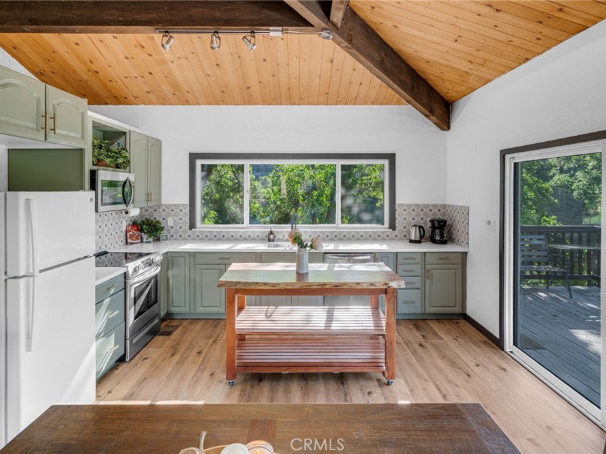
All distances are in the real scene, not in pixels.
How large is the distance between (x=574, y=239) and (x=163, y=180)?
459cm

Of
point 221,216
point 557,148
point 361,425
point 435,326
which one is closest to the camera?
point 361,425

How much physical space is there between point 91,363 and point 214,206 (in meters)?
2.94

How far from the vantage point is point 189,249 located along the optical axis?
15.2 ft

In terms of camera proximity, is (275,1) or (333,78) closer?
(275,1)

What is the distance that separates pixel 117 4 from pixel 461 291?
4411mm

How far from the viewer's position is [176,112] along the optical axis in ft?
17.2

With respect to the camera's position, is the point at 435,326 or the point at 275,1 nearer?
the point at 275,1

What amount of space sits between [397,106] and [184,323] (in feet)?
12.5

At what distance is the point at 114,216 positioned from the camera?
15.0ft

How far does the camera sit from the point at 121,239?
15.5ft

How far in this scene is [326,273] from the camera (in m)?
3.38

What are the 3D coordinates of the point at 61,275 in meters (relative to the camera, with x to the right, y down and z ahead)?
(-1.46, 0.29, 2.44)

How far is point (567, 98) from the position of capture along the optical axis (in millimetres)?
2835

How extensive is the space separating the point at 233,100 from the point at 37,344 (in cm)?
369

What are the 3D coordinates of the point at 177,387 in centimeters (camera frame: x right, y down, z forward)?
(-99, 125, 315)

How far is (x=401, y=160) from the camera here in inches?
209

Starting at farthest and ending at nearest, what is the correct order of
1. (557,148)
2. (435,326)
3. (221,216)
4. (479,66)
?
(221,216) → (435,326) → (479,66) → (557,148)

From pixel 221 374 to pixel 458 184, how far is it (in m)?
3.52

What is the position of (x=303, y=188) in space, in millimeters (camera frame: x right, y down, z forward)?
(0, -529, 5446)

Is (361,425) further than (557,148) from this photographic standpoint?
No

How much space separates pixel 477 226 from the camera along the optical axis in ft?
14.4

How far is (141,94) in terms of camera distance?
4.98m
